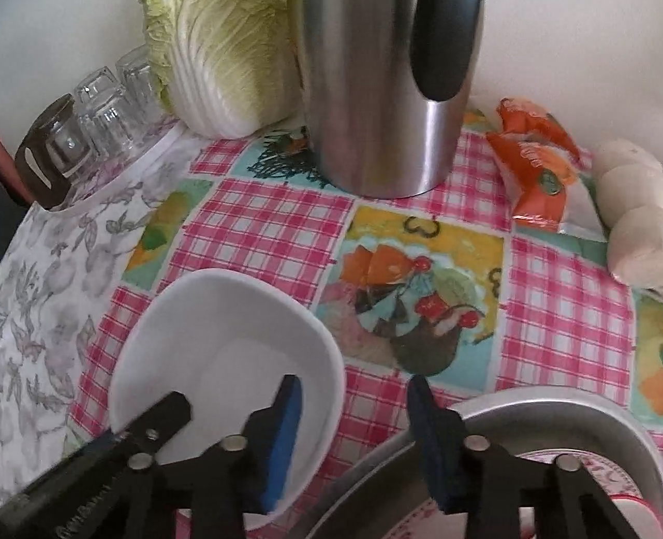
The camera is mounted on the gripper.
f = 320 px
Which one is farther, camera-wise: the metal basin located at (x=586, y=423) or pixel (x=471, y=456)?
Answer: The metal basin located at (x=586, y=423) sits farther back.
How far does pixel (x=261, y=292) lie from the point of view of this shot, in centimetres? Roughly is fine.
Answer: 14 cm or so.
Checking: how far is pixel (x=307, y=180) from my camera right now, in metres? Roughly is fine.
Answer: I'd say 0.26 m.
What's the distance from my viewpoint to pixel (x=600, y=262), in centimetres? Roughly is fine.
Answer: Depth: 19 cm.
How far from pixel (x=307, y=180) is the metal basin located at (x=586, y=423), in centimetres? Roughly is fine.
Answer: Estimated: 25 cm.
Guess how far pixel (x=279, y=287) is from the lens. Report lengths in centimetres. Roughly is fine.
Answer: The depth is 20 cm.
